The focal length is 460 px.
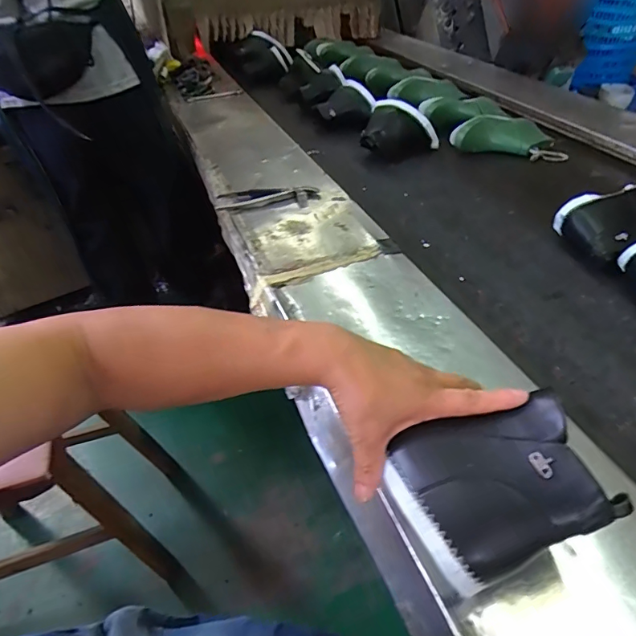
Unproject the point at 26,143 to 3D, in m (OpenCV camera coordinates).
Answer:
(-0.648, -0.389, 1.033)

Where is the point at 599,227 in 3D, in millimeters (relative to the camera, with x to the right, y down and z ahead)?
(466, -150, 768)

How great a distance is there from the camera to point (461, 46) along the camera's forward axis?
6.123 ft

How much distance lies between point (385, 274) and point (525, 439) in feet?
1.271

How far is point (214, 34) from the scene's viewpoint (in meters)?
1.612

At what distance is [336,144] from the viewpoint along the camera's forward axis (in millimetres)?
1226

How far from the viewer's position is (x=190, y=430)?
1.275 metres

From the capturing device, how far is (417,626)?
37.9 cm

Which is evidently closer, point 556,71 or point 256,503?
point 256,503

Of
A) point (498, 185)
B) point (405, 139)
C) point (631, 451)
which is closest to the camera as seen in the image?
point (631, 451)

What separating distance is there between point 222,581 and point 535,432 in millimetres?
931

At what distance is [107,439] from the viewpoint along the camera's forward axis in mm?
1073

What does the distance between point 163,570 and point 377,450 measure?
0.844 m

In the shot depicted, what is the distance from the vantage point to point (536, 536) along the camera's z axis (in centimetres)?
34.7

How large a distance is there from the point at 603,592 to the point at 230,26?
177.5 centimetres

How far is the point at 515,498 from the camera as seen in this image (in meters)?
0.354

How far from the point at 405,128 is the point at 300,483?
934mm

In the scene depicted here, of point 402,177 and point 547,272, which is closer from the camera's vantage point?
point 547,272

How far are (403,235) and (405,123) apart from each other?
426mm

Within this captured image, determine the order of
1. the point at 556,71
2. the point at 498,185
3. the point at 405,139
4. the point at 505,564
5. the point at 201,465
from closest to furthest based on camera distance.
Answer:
the point at 505,564, the point at 498,185, the point at 405,139, the point at 201,465, the point at 556,71

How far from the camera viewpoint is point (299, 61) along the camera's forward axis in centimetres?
141.5

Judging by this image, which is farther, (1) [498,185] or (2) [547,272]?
(1) [498,185]

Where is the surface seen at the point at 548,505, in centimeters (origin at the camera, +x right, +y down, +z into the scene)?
(17.3, 14.0, 34.7)
